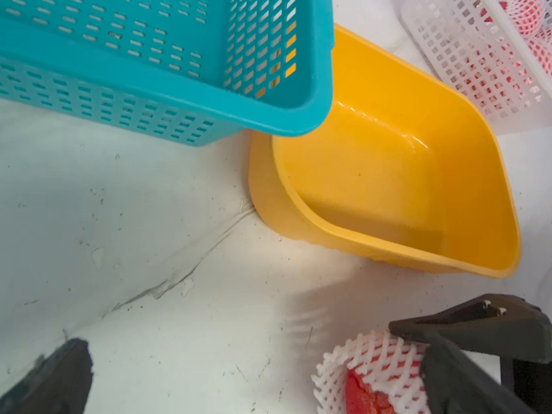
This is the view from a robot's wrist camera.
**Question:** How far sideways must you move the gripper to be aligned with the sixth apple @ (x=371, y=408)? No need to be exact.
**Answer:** right 6 cm

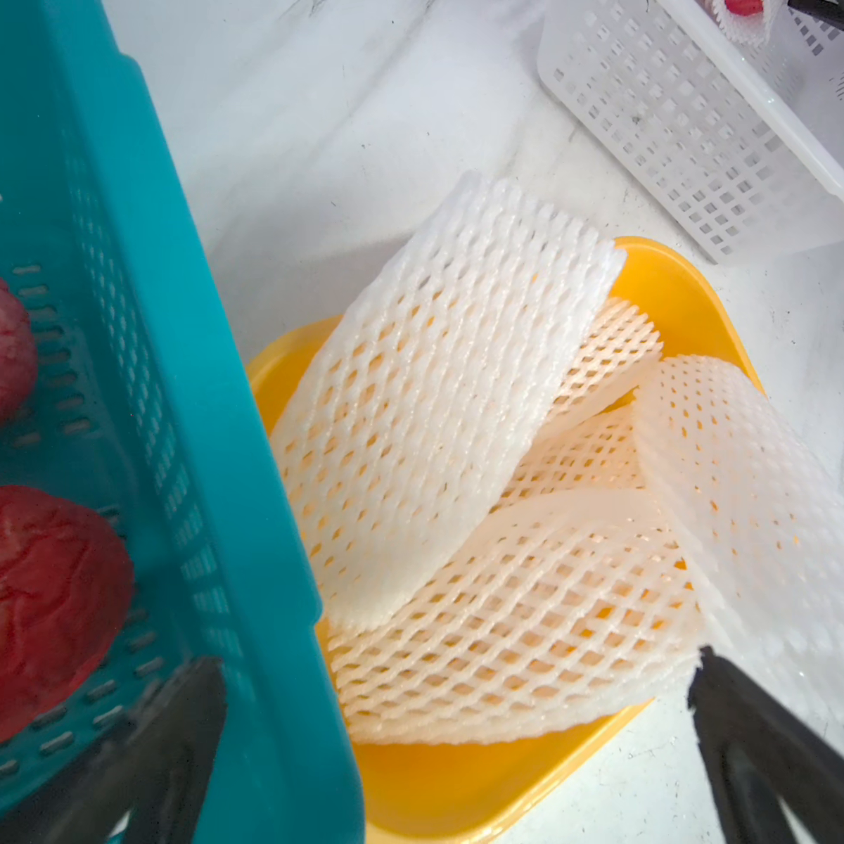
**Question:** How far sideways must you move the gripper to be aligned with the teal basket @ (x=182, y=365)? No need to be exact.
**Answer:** left 6 cm

